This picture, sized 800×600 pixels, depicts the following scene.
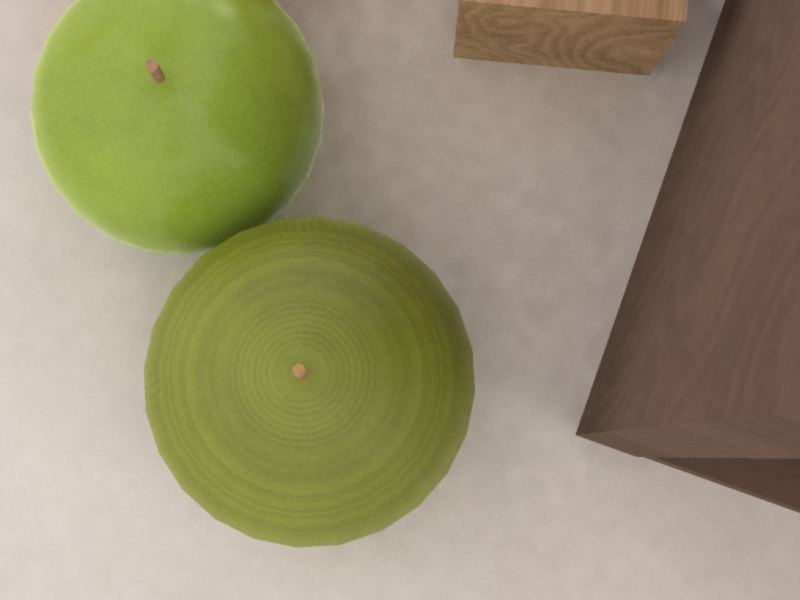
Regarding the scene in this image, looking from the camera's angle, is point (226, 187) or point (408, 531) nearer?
point (226, 187)

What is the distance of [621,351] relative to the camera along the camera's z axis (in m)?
0.343

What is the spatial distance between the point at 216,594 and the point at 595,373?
10.5 cm

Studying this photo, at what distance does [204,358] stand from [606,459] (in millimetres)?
110

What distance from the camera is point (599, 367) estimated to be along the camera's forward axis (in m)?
0.375

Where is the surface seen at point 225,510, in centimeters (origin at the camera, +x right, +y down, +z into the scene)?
(-3.6, 4.4, 32.5)

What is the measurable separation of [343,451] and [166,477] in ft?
0.254

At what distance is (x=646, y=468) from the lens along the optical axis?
1.229ft

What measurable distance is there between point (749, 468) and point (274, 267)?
122 millimetres

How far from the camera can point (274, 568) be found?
37.2 centimetres

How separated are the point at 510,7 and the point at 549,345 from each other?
8.5 cm

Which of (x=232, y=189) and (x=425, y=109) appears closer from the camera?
(x=232, y=189)

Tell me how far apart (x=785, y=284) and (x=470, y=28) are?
17.3cm

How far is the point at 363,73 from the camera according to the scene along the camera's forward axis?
1.259ft

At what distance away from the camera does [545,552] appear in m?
0.372

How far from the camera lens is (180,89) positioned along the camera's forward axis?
0.322m

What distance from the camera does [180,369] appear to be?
0.318m

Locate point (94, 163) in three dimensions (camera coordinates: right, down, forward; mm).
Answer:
(-64, -29, 327)

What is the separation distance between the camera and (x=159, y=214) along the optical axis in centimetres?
33.1

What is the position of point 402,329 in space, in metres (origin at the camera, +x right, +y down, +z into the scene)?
(0.001, 0.006, 0.317)

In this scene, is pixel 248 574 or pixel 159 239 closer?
pixel 159 239
